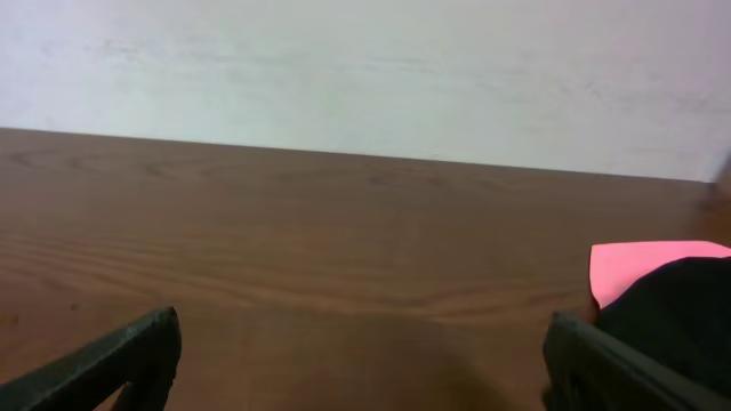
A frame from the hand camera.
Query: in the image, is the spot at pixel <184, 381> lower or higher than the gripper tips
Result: lower
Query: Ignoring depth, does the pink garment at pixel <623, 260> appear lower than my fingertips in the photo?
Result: no
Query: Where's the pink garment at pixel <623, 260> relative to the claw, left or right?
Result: right
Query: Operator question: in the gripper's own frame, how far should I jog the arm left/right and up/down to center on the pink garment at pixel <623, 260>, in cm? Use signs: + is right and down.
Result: (28.6, 15.4)
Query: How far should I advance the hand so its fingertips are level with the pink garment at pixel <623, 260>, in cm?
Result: 27.3
